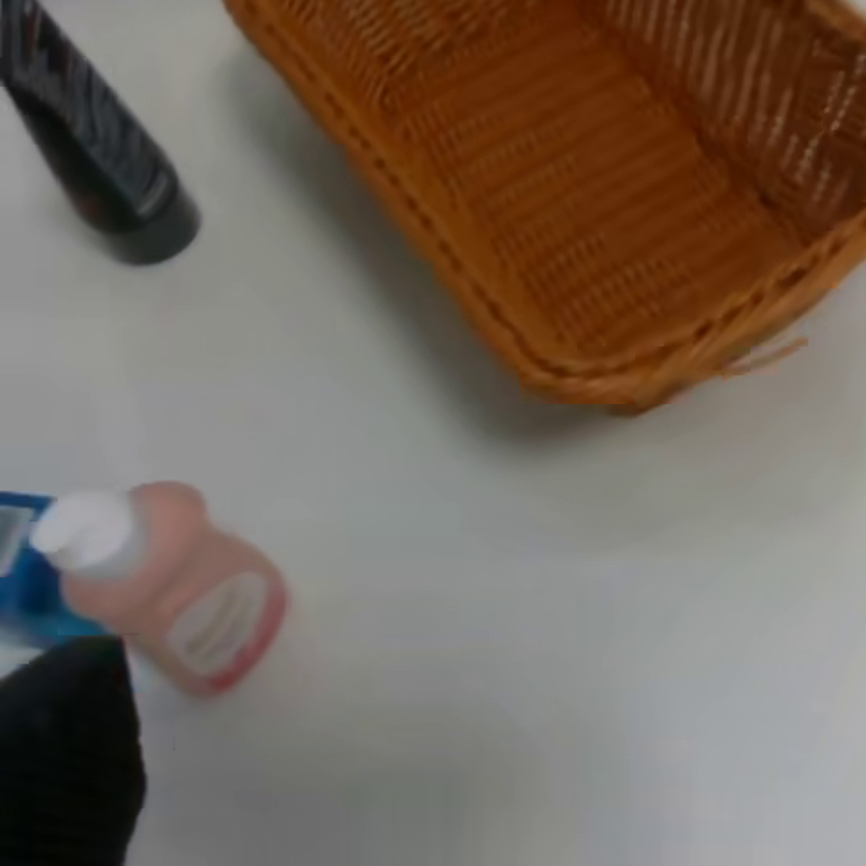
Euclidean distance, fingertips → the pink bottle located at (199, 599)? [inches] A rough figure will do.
11 in
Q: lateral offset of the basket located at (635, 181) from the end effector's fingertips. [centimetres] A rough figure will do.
right by 3 cm
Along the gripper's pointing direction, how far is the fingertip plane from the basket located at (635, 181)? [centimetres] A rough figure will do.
40 cm
